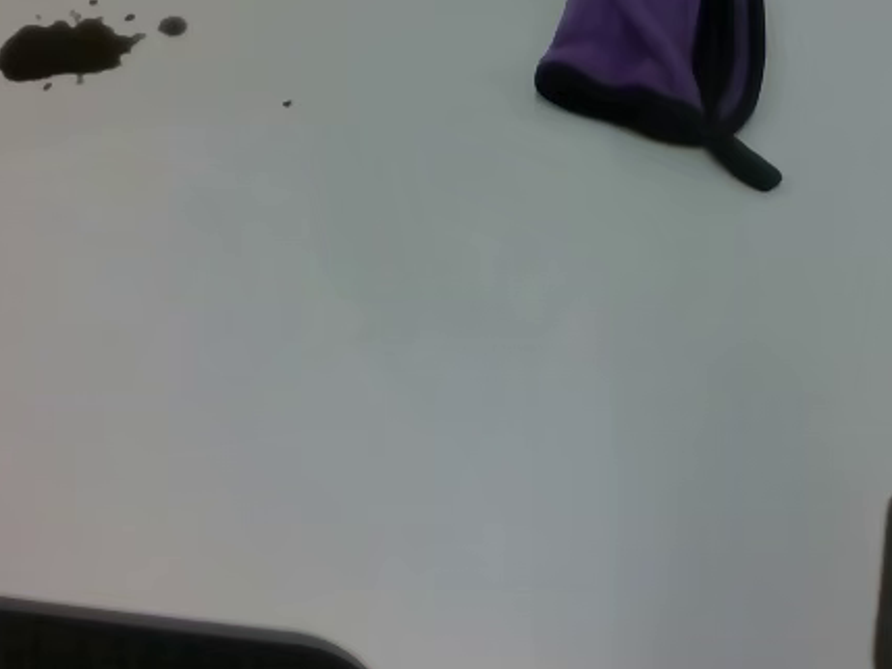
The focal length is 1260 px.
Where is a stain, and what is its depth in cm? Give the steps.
Pixel: (84, 48)
Opposite edges: (1, 50), (129, 50)
Apparent size = 129 - 1 = 128 px
True size ≈ 6.1 cm
Depth = focal length * true size / apparent size = 1260 * 6.1 / 128 = 60.0 cm
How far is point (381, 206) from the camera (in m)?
0.568
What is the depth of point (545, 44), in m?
0.620
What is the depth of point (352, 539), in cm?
48.8
